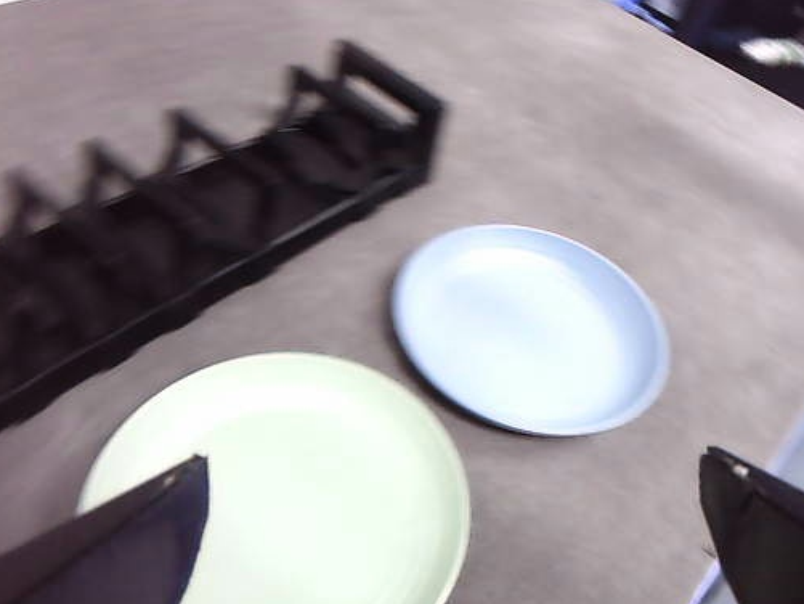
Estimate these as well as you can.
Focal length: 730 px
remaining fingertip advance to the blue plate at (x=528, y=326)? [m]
0.401 meters
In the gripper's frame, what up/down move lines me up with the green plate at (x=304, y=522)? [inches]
down 6.8 inches
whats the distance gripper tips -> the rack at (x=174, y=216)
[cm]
37.2 centimeters
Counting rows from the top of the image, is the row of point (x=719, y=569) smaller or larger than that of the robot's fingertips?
larger
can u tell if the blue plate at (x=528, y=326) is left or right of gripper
right
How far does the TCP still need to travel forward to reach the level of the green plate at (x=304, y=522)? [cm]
23.0 centimeters
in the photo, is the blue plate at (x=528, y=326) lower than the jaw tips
no
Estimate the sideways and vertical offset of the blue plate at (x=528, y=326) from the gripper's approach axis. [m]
right 0.054 meters; down 0.120 meters
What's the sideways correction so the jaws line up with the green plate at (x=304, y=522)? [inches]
left 3.4 inches
